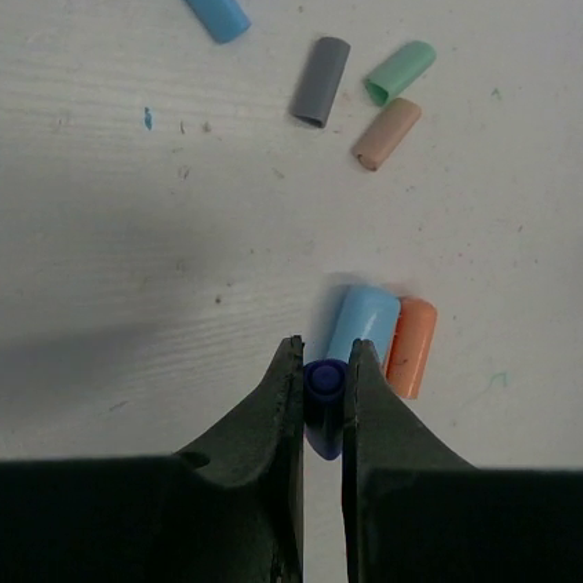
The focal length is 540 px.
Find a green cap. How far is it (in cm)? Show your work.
Position in the image: (399, 69)
Endpoints: (370, 96), (429, 44)
Size in pixels = √((429 - 370)² + (96 - 44)²) = 79 px
True size ≈ 3.2 cm
Depth = focal length · true size / size in pixels = 540 · 3.2 / 79 = 21.9 cm
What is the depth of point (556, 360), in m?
0.317
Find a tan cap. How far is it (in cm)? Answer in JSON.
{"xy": [386, 134], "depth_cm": 20.8}
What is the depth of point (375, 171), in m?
0.212
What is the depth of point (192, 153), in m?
0.174
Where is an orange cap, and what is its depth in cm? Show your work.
Position in the image: (410, 346)
Endpoints: (392, 344), (428, 351)
Size in pixels = √((428 - 392)² + (351 - 344)²) = 37 px
True size ≈ 1.5 cm
Depth = focal length · true size / size in pixels = 540 · 1.5 / 37 = 21.9 cm
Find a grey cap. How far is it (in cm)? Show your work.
Position in the image: (321, 82)
Endpoints: (305, 122), (333, 37)
Size in pixels = √((333 - 305)² + (122 - 37)²) = 89 px
True size ≈ 3.1 cm
Depth = focal length · true size / size in pixels = 540 · 3.1 / 89 = 18.8 cm
